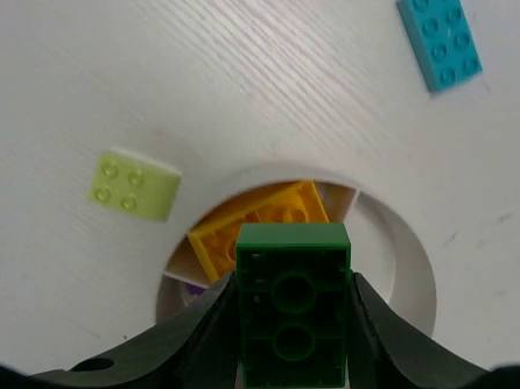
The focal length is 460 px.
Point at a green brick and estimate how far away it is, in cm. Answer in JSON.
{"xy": [293, 264], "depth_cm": 13.2}
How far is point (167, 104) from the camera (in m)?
0.289
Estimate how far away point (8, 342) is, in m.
0.314
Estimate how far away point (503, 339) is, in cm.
36.9
